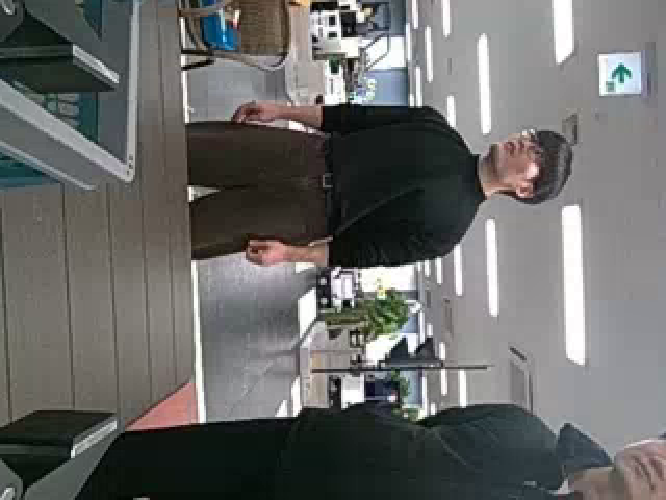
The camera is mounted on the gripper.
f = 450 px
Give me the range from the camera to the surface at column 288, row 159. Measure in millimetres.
about 1372 mm
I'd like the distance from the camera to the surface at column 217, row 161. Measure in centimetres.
about 138.0 cm
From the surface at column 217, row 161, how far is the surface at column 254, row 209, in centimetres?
about 18.6 cm
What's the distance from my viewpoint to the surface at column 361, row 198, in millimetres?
about 1355 mm
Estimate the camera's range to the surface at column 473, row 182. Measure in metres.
about 1.385 m
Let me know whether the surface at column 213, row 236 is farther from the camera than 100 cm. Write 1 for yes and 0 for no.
1
